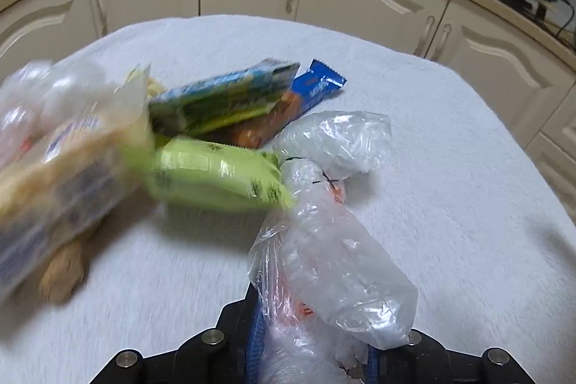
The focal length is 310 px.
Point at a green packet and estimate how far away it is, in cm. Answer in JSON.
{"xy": [213, 177], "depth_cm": 12.3}
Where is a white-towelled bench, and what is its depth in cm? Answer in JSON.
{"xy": [452, 158], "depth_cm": 22.8}
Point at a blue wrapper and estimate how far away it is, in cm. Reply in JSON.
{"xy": [318, 86], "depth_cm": 23.4}
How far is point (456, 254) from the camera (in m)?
0.18
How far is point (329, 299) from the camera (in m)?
0.08
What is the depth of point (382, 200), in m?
0.19
